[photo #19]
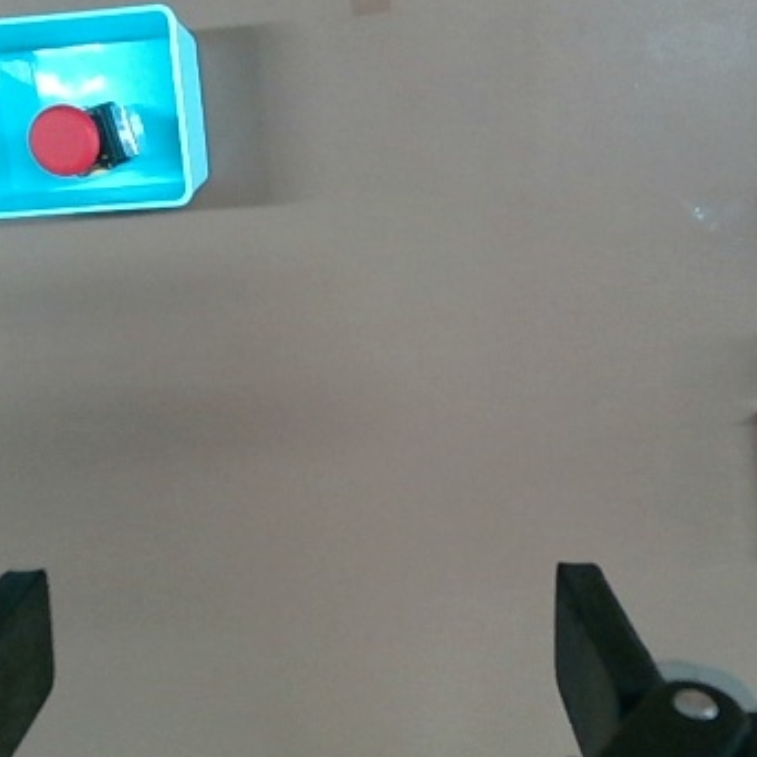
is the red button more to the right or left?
Left.

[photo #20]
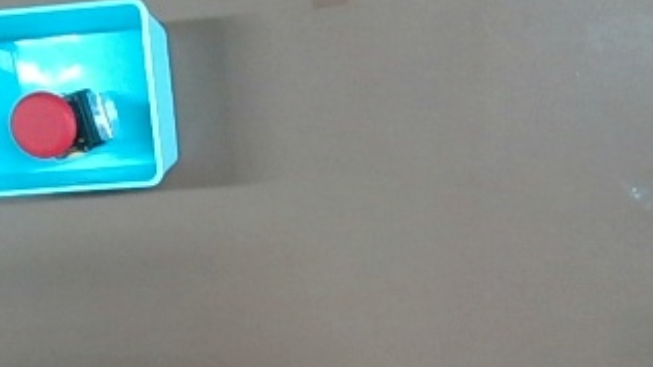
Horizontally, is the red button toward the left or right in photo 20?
Left.

